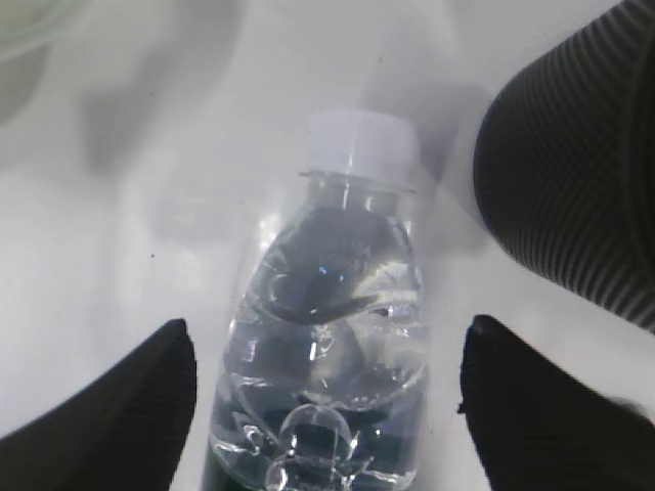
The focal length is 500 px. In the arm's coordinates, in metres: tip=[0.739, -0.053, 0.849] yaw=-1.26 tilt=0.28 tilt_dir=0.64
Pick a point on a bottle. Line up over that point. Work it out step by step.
Bottle: pixel (332, 357)
Spot straight below the gripper: (325, 329)
Error right in the picture ~ 0.001 m
Error up in the picture ~ -0.006 m
Picture right, in the arm's axes = (cos(yaw), sin(yaw)) = (cos(-1.26), sin(-1.26)) = (0.306, -0.952)
Picture up, in the arm's axes = (-sin(yaw), cos(yaw)) = (0.952, 0.306)
Move = error right * picture right + error up * picture up = 0.001 * (0.306, -0.952) + (-0.006) * (0.952, 0.306) = (-0.005, -0.003) m
Target = tip + move = (0.739, -0.053) + (-0.005, -0.003) = (0.734, -0.056) m
Length of the move = sqrt((-0.005)**2 + (-0.003)**2) = 0.006 m
Lined up already (within 0.02 m)? 0.006 < 0.02, so yes
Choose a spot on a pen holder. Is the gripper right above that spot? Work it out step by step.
Pen holder: pixel (574, 154)
Spot straight below the gripper: (325, 329)
Error right in the picture ~ 0.046 m
Error up in the picture ~ 0.043 m
Picture right, in the arm's axes = (cos(yaw), sin(yaw)) = (cos(-1.26), sin(-1.26)) = (0.306, -0.952)
Picture up, in the arm's axes = (-sin(yaw), cos(yaw)) = (0.952, 0.306)
Move = error right * picture right + error up * picture up = 0.046 * (0.306, -0.952) + 0.043 * (0.952, 0.306) = (0.055, -0.031) m
Target = tip + move = (0.739, -0.053) + (0.055, -0.031) = (0.794, -0.084) m
Length of the move = sqrt(0.055**2 + (-0.031)**2) = 0.063 m
Lined up (within 0.02 m)? 0.063 >= 0.02, so no
